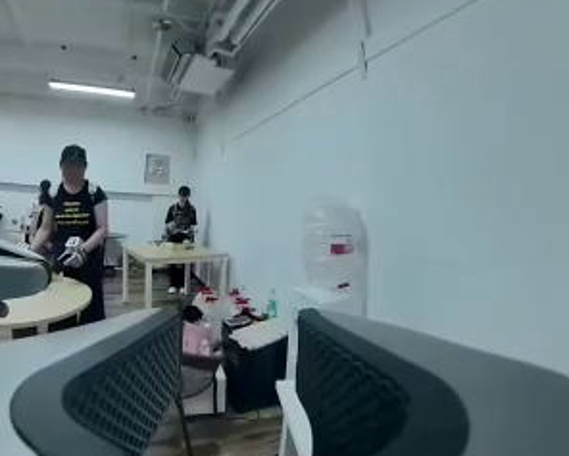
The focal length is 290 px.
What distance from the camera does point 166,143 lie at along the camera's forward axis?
466.1 centimetres

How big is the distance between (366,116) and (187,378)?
5.372ft

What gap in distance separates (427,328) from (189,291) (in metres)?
3.141

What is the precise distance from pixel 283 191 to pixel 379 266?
3.535ft

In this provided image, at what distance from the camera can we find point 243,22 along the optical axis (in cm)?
189.7

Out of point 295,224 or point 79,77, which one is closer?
point 295,224

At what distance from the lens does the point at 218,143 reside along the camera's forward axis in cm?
376.8

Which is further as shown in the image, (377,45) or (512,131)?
(377,45)

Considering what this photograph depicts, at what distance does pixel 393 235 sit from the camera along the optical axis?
1.421m

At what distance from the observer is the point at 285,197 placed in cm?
229.6

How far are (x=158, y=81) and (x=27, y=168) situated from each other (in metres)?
2.594

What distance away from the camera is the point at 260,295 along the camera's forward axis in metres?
2.689

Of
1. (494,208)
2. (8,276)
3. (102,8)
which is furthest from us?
(102,8)

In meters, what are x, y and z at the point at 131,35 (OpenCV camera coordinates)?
(-1.803, -2.265, 2.679)

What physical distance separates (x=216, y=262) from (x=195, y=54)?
247.6cm

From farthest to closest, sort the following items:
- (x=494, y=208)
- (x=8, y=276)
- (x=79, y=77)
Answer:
1. (x=79, y=77)
2. (x=494, y=208)
3. (x=8, y=276)

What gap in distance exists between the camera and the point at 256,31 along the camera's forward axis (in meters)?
2.688

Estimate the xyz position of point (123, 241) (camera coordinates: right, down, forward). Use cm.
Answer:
(-266.9, 30.1, 447.5)

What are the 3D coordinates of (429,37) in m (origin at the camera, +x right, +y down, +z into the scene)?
(0.701, -0.836, 1.110)

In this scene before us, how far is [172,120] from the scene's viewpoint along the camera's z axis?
182.91 inches

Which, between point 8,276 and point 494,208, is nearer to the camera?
point 8,276

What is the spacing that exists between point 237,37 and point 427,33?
1575mm

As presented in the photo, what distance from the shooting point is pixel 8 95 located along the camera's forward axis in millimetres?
3131
